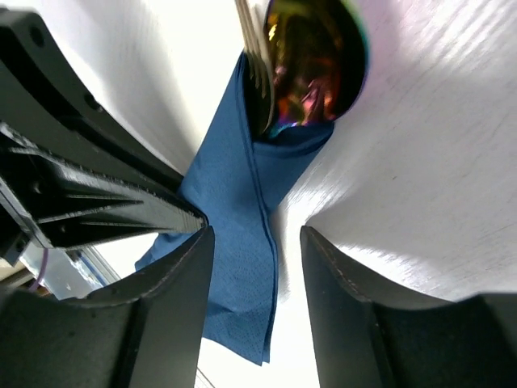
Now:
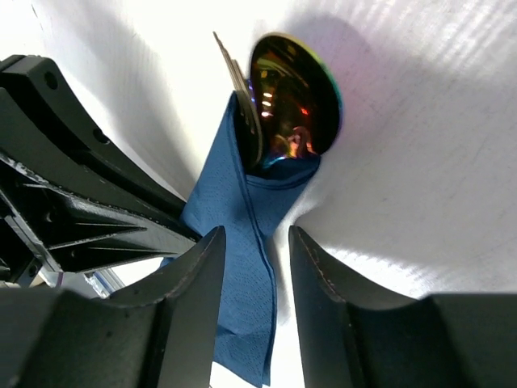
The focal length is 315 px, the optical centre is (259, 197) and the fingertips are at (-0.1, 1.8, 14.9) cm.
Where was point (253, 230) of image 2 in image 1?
[257, 202]
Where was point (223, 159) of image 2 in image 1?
[228, 126]
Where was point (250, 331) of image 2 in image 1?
[249, 308]
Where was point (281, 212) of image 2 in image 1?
[289, 183]
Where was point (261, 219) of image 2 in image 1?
[267, 190]
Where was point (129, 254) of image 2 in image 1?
[124, 229]
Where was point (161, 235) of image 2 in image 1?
[159, 209]
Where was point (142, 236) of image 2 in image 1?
[138, 210]
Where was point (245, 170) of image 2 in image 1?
[253, 137]
